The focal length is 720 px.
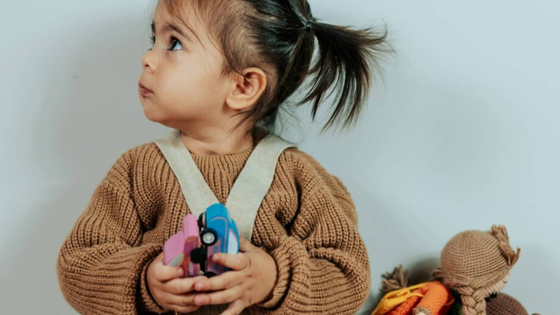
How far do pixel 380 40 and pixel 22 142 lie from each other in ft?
2.04

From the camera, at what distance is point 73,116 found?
123 centimetres

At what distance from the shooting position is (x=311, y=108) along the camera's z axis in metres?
1.25

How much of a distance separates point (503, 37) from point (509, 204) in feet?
0.97

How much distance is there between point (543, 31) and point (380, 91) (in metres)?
0.30

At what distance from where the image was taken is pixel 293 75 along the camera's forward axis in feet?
3.60

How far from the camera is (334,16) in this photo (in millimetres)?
1236

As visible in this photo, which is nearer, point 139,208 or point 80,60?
point 139,208

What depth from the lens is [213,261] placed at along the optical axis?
2.73ft

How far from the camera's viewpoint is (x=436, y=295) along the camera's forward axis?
1.12m

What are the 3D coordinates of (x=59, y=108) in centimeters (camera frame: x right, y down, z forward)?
(-37, -8, 123)

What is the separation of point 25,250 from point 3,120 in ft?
0.73

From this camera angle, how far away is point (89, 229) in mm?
977

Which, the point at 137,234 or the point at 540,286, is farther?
the point at 540,286

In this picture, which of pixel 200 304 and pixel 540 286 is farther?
pixel 540 286

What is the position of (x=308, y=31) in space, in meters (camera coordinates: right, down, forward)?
(0.04, -0.19, 1.08)

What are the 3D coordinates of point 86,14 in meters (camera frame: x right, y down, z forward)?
(-0.33, -0.24, 1.22)

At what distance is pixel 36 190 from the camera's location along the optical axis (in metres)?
1.22

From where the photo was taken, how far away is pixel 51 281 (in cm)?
125

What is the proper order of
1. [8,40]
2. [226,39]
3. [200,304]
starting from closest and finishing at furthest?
[200,304] → [226,39] → [8,40]

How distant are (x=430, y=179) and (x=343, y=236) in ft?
1.10

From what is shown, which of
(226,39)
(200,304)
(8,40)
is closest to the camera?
(200,304)

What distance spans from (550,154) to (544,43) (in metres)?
0.19
